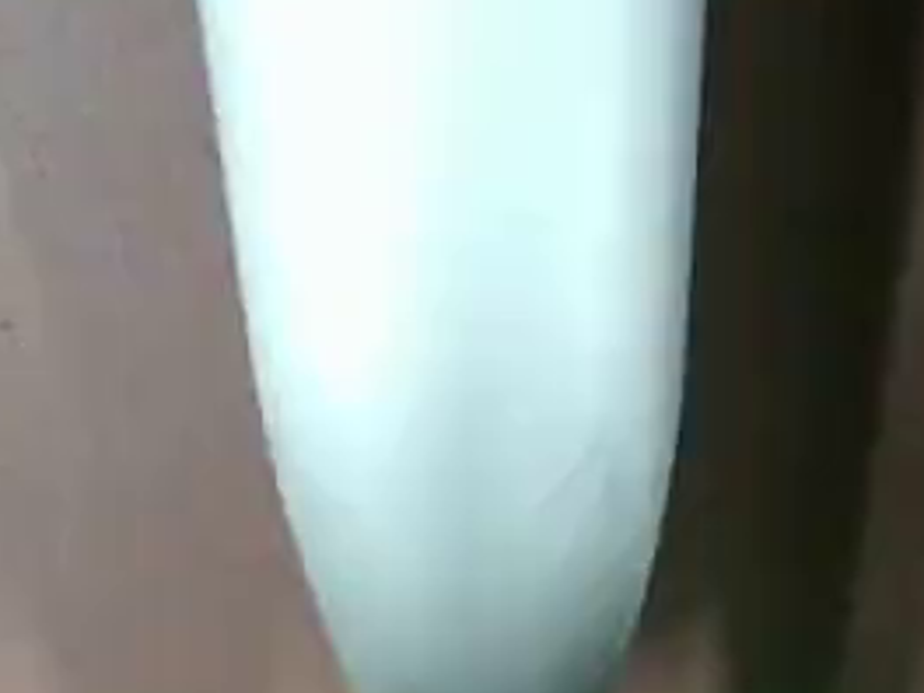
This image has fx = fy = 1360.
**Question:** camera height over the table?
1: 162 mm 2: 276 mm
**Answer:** 1: 162 mm

